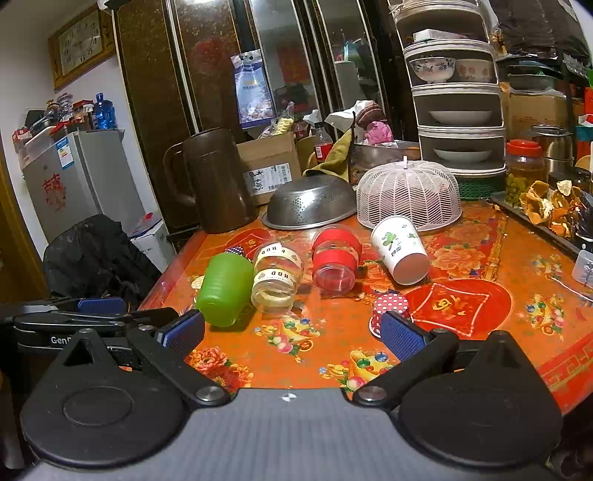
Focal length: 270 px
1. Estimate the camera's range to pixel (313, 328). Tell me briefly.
Pixel (313, 328) is at a depth of 30.2 cm.
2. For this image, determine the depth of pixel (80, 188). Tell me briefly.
From where the picture was taken, pixel (80, 188) is about 106.9 cm away.
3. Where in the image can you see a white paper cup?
(400, 247)
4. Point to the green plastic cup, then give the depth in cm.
(224, 289), 31.7 cm
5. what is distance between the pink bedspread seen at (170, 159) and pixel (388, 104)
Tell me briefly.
I don't see a pink bedspread.
